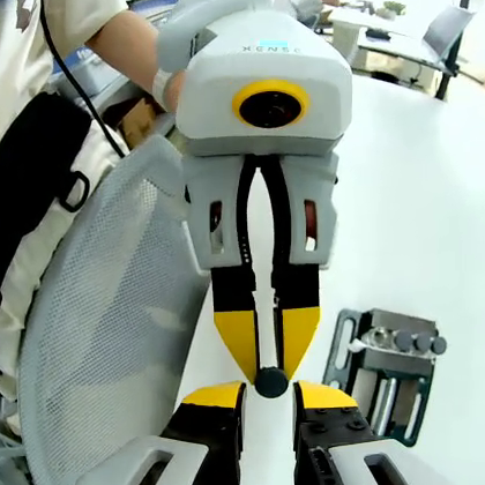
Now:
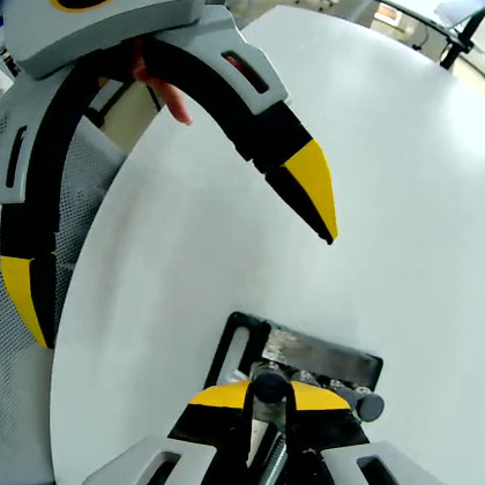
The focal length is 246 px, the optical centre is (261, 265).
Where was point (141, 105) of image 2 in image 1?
hidden
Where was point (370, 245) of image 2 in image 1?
[414, 255]
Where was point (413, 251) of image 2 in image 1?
[443, 254]
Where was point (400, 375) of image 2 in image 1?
[452, 339]
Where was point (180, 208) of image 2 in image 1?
hidden
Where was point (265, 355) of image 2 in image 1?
[372, 324]
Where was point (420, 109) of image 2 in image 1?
[428, 145]
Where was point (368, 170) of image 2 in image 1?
[403, 204]
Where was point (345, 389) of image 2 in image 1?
[421, 337]
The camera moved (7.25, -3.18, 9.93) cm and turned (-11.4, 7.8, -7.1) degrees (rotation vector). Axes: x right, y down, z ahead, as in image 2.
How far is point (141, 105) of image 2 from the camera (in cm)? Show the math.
Match in image 1: hidden, so can't triangulate
Depth by eye ~ 105.3 cm
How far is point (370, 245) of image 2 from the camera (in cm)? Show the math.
Match in image 1: (414, 255)
Lens distortion: too large to triangulate
Depth by eye ~ 21.3 cm
